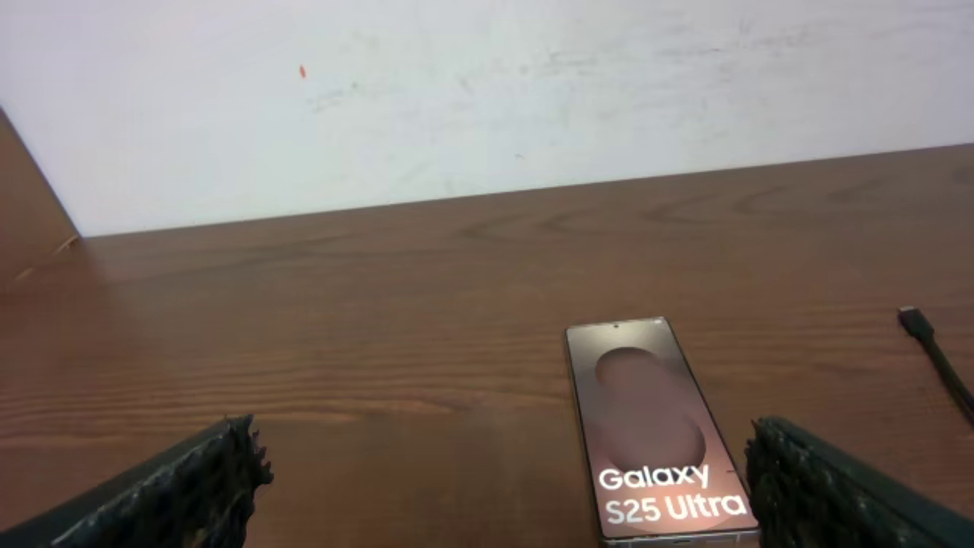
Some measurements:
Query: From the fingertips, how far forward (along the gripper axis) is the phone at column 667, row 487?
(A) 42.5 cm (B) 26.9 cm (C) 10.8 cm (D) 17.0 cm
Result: (C) 10.8 cm
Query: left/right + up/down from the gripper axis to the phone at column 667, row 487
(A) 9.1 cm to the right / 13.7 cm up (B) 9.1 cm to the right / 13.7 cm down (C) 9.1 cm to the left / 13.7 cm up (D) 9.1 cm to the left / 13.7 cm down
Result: (B) 9.1 cm to the right / 13.7 cm down
